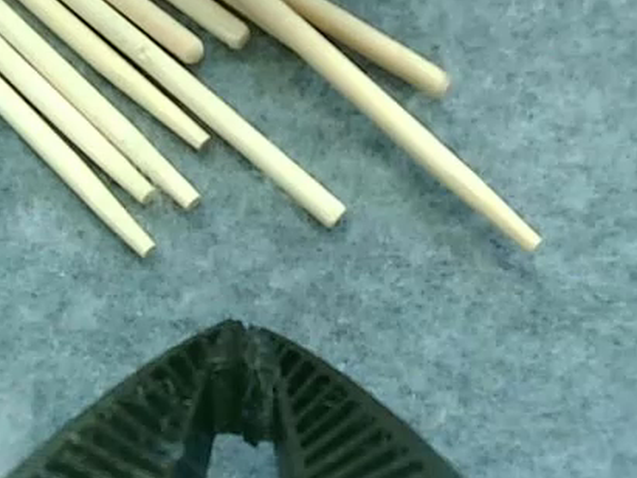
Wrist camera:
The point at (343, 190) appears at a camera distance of 0.143 m.
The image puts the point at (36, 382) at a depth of 0.141 m.
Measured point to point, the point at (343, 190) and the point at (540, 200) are 0.039 m apart.
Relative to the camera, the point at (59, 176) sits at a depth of 0.146 m.
